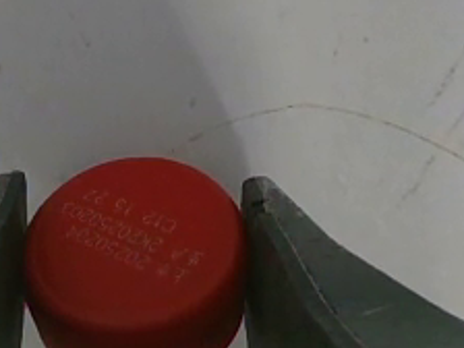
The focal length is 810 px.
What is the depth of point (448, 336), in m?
0.08
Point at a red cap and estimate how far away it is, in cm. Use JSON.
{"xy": [135, 270], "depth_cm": 13.0}
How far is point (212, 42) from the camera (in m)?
0.15
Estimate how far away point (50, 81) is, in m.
0.16
